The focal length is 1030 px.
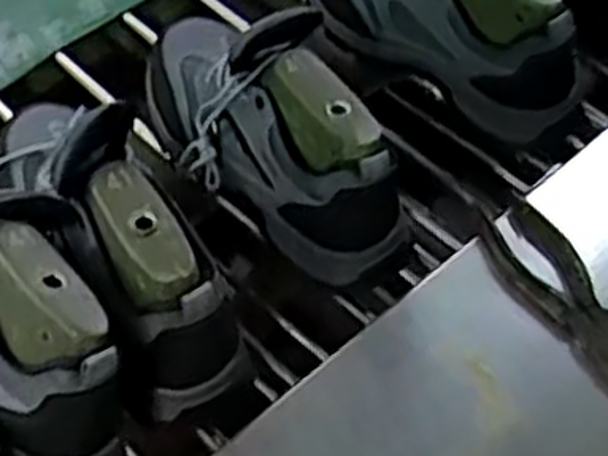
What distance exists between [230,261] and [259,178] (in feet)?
1.84

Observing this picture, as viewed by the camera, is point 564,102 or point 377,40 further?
point 377,40

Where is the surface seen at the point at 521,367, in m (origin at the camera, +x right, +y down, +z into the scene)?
(0.145, 0.093, 0.682)

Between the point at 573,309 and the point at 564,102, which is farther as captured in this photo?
the point at 564,102

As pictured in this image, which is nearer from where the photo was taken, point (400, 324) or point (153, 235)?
point (153, 235)

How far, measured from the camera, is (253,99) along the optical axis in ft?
2.45

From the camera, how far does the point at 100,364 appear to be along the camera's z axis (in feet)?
1.95

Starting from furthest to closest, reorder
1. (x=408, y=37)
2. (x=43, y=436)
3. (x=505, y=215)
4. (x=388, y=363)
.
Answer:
(x=408, y=37) > (x=505, y=215) > (x=388, y=363) > (x=43, y=436)

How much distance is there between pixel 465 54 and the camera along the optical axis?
0.82 m

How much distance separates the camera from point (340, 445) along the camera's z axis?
67.3cm

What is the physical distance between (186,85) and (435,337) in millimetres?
285

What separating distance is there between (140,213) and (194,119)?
17.6 centimetres

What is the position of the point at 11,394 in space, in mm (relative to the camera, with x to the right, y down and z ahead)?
(-170, 97, 611)

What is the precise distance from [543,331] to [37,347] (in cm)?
32.9

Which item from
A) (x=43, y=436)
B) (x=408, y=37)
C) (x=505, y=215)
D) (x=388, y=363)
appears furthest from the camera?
(x=408, y=37)

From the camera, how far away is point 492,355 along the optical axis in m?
0.69

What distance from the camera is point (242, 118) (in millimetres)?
757

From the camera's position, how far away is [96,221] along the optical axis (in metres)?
0.66

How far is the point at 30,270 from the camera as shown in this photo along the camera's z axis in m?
0.62

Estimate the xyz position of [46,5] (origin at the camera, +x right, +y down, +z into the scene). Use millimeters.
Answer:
(-244, -211, 995)

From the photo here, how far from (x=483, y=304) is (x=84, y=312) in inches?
10.81

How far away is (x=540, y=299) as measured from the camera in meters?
0.71

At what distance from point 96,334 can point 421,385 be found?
216mm
